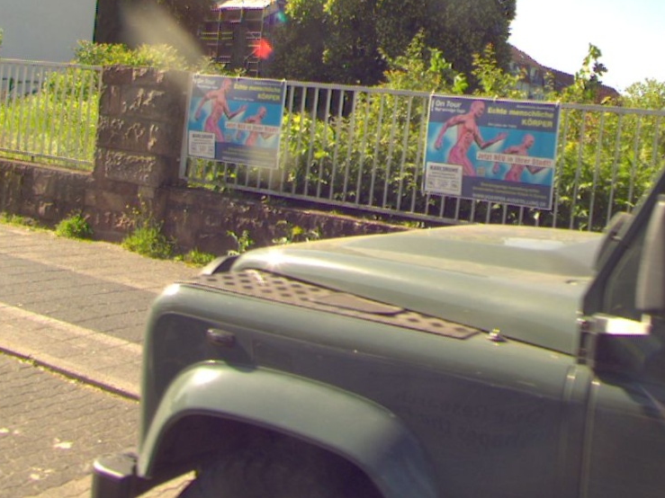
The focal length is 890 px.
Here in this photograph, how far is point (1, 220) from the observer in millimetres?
10611

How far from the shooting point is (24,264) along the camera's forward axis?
8087mm

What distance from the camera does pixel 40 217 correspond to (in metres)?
10.3

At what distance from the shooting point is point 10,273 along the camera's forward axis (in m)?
7.62

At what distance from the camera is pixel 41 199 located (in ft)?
33.7

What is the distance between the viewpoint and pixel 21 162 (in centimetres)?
1104

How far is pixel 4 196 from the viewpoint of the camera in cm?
1061

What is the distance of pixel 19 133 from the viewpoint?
10772 mm
